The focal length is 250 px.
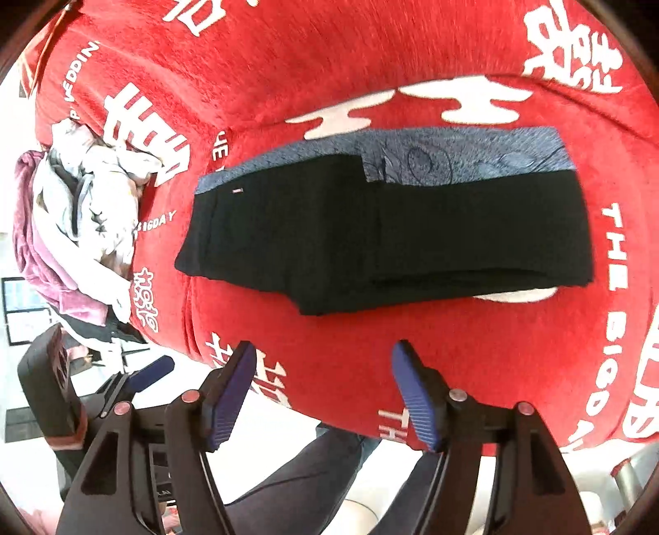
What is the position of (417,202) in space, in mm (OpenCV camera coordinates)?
(85, -72, 213)

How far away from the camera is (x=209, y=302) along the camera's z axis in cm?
42.2

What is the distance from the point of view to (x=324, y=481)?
291 mm

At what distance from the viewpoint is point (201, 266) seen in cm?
38.0

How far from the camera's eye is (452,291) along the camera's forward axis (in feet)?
0.70

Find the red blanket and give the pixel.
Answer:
[371,62]

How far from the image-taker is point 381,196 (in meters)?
0.23

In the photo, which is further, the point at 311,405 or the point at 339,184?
the point at 311,405

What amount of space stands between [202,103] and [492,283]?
53.4 centimetres

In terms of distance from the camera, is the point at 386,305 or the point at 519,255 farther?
the point at 386,305

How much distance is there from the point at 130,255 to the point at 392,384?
0.76 metres

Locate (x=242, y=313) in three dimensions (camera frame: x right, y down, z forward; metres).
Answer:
(-0.124, 0.050, 0.374)

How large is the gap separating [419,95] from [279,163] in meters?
0.21

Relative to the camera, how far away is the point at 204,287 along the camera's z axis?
0.43 metres

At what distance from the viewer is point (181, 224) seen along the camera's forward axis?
1.633 ft

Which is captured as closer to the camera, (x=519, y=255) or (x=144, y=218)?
(x=519, y=255)

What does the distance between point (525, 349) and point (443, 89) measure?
1.059 ft

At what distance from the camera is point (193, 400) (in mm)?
74
